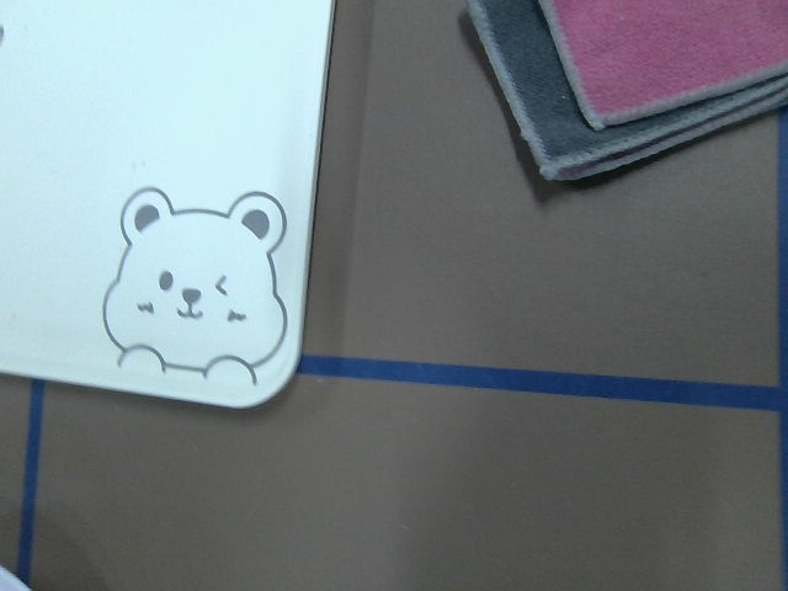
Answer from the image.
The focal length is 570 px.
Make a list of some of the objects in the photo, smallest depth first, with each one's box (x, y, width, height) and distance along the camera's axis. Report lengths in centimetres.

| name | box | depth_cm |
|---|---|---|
| pink cloth | [539, 0, 249, 128] | 25.2 |
| gray cloth | [467, 0, 321, 180] | 26.9 |
| white bear board | [0, 0, 332, 406] | 32.9 |

